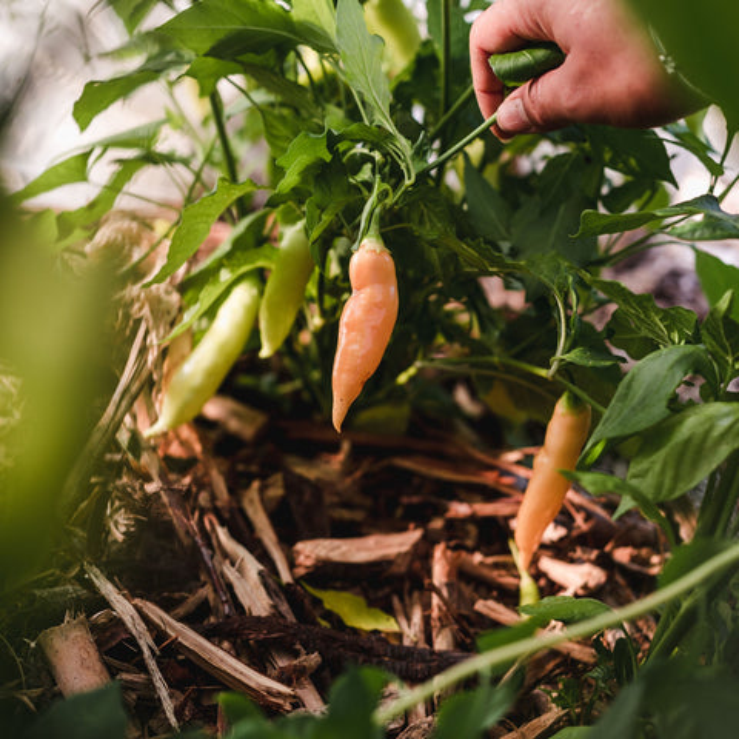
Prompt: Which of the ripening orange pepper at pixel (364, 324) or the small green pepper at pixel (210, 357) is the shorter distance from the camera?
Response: ripening orange pepper

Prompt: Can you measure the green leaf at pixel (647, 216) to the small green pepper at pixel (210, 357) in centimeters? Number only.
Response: 26.8

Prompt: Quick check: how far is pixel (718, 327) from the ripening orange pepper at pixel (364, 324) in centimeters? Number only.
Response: 16.0

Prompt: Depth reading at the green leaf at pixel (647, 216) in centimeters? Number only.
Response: 43.9

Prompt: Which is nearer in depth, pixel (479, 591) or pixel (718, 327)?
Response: pixel (718, 327)

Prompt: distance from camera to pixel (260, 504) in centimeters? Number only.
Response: 61.1

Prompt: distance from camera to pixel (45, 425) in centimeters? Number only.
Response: 31.0

